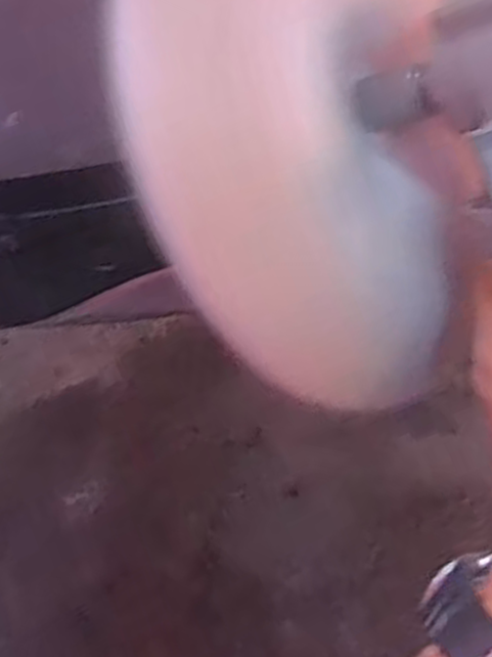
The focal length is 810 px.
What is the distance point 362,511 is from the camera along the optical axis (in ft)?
2.805

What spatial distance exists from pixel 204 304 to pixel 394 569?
609mm

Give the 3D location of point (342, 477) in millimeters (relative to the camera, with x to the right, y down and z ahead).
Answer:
(104, 153, 885)

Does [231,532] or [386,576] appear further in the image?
[231,532]

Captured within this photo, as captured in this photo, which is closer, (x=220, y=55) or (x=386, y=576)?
(x=220, y=55)

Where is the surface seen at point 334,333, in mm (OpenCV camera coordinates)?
(34, 1, 308)

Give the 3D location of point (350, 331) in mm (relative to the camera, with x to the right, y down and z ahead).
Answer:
(41, 0, 313)

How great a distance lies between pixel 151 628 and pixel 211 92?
0.700 metres

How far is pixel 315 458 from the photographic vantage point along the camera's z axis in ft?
2.985

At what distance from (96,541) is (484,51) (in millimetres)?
767

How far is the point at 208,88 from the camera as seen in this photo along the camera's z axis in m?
0.262

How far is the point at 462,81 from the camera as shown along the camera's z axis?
0.898 feet

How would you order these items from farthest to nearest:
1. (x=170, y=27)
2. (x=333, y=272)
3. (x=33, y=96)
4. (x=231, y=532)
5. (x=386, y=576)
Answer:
(x=231, y=532)
(x=386, y=576)
(x=33, y=96)
(x=333, y=272)
(x=170, y=27)

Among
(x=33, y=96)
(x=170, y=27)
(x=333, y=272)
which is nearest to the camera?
(x=170, y=27)

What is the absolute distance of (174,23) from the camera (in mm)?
258

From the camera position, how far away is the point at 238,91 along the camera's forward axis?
0.876ft

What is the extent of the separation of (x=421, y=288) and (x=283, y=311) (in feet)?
0.250

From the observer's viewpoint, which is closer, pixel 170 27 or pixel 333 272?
pixel 170 27

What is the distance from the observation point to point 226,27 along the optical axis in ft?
0.872

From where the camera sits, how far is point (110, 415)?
1002 millimetres

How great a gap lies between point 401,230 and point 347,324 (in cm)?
4.6

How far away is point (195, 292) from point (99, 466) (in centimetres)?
73.4

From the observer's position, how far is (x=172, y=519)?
923 millimetres
